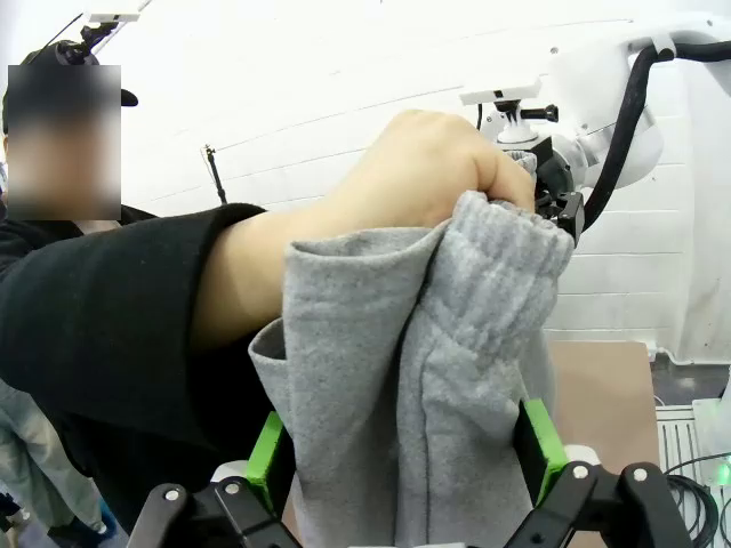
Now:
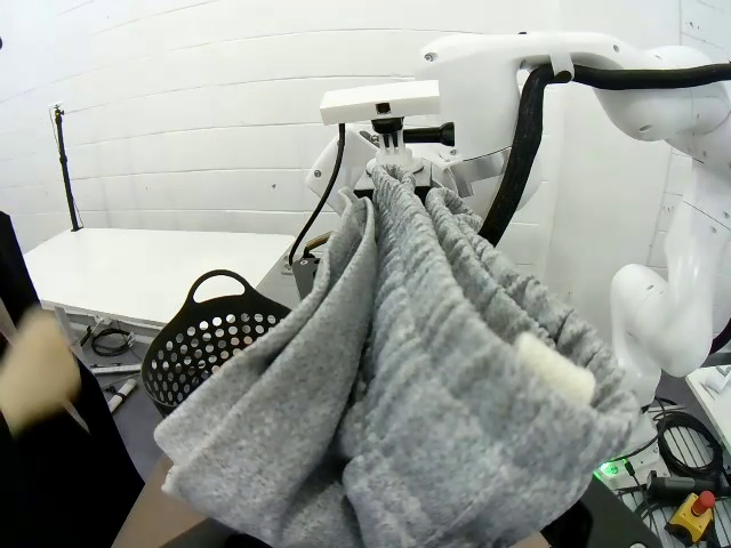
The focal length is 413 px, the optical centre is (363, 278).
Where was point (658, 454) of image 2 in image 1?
out of view
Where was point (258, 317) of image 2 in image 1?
hidden
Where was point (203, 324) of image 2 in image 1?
hidden
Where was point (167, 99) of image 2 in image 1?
[312, 129]
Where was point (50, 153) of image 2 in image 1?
[208, 188]
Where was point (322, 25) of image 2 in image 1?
[443, 40]
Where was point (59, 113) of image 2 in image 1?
[211, 152]
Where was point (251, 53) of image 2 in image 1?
[383, 76]
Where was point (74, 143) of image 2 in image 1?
[230, 177]
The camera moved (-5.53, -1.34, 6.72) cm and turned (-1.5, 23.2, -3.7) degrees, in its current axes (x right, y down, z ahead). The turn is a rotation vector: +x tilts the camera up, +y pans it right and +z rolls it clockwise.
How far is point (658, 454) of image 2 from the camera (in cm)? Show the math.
In image 1: out of view, so can't triangulate
Estimated depth ≈ 67.3 cm
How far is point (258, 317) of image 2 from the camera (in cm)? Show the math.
In image 1: hidden, so can't triangulate
Estimated depth ≈ 62.3 cm
